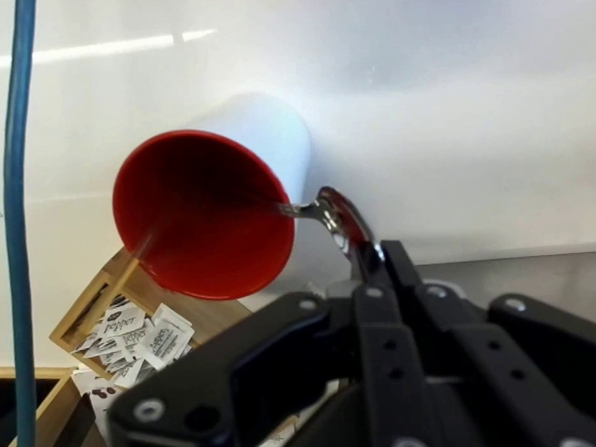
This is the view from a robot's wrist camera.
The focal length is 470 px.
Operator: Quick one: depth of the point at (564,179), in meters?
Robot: I'd estimate 0.296 m.
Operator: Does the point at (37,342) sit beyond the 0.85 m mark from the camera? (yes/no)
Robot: no
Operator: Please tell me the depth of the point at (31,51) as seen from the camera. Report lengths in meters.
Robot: 0.223 m or so.
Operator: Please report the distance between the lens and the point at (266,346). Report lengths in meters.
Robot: 0.103 m or so.
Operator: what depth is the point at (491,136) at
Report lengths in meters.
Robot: Its depth is about 0.291 m.
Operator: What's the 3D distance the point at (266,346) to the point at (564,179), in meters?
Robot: 0.264 m
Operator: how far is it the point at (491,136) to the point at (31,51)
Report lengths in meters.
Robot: Close to 0.256 m.
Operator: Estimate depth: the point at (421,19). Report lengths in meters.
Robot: Depth: 0.268 m.
